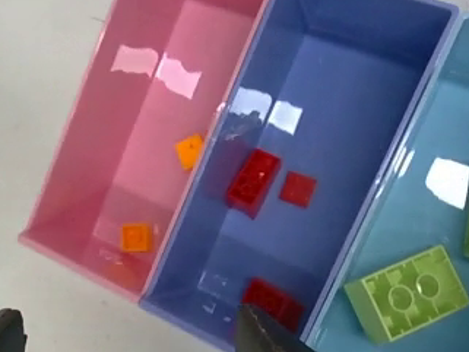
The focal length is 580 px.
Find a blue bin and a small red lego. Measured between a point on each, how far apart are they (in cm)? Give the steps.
Blue bin: at (336, 72), depth ~ 30.5 cm
Small red lego: at (249, 189), depth ~ 30.9 cm
Gap across the image ~ 7.7 cm
Depth gap = 30.9 - 30.5 = 0.4 cm
Straight-line distance = sqrt(gap across the image**2 + depth gap**2) = sqrt(7.7**2 + 0.4**2) = 7.7 cm
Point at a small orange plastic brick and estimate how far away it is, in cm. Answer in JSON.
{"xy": [135, 234], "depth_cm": 33.9}
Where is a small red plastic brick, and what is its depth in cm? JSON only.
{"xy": [297, 190], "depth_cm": 31.0}
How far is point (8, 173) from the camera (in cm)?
38.6
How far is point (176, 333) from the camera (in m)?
0.342
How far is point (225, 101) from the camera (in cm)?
25.8
